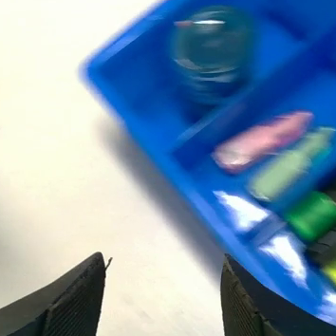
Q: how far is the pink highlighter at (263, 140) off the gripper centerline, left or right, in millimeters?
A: 76 to the right
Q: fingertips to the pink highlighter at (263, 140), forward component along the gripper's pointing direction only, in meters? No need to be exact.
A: 0.16
